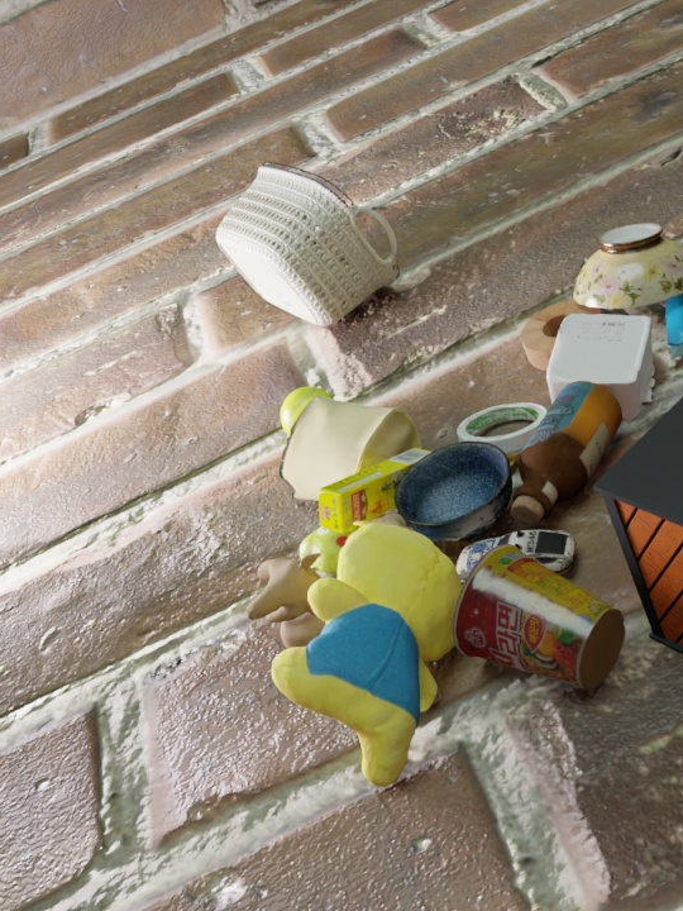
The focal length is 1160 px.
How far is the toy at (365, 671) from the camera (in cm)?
95.4
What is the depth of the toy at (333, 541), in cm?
112.1
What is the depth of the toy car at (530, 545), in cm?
103.9
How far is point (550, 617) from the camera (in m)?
0.88
